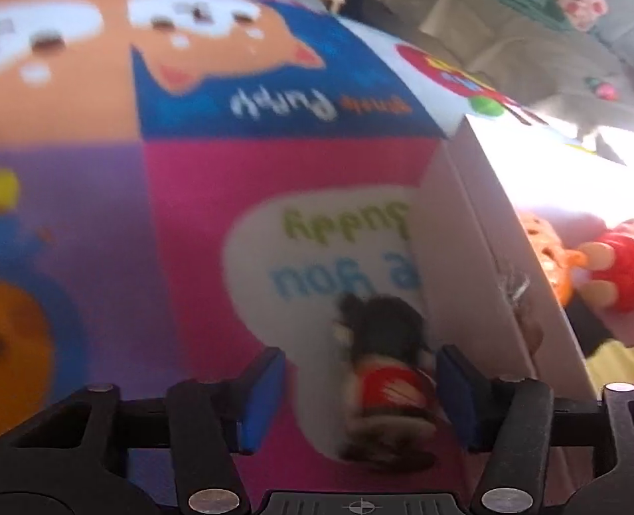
The small blurred figurine at (x=388, y=383) is how far from the camera, in cm?
Answer:
About 15.4 cm.
Please tell me the depth of the colourful play mat at (x=93, y=198) as seen from the camera. Report lengths in cm.
Answer:
About 19.6 cm.
distance from camera to the pink box at (x=491, y=251), in cm?
Answer:
About 16.2 cm.
Estimate depth: the point at (x=405, y=453). Report lengths in cm.
Answer:
About 15.1 cm.
Need depth of the point at (x=381, y=351) from the camera. Report lengths in cm.
Answer:
About 16.3 cm.
